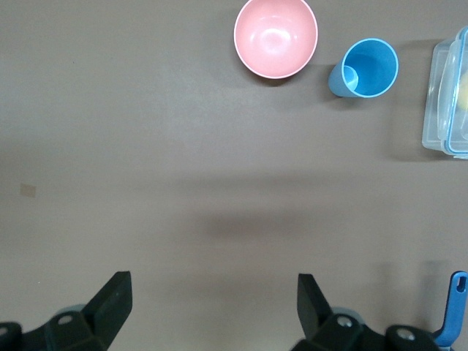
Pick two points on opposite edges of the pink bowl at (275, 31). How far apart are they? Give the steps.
Real size ≈ 13.4 cm
Edges: (234, 39), (316, 39)
Size in pixels = 316 - 234 = 82 px
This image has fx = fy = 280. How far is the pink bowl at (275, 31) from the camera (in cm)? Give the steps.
Depth = focal length * real size / size in pixels = 280 * 13.4 / 82 = 45.8 cm
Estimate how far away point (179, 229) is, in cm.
55.8
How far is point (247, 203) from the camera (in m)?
0.549
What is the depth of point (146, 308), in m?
0.587
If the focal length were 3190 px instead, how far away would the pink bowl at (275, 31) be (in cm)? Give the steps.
Depth = focal length * real size / size in pixels = 3190 * 13.4 / 82 = 521.3 cm
